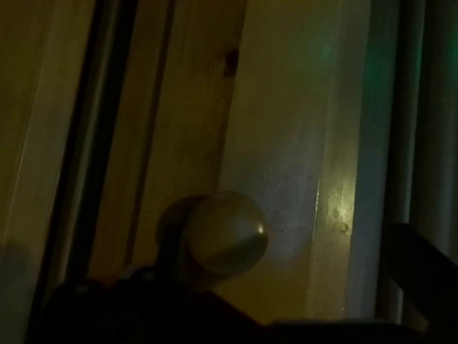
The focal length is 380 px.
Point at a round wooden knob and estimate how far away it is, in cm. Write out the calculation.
Position in the image: (226, 229)
Opposite edges: (198, 204), (256, 262)
Span in pixels = √((256 − 198)² + (262 − 204)²) = 82 px
Actual span ≈ 4.5 cm
Depth = focal length × actual span ÷ span in pixels = 380 × 4.5 ÷ 82 = 20.9 cm
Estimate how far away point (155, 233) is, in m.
0.22
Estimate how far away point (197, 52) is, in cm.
24.6
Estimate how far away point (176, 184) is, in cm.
22.9
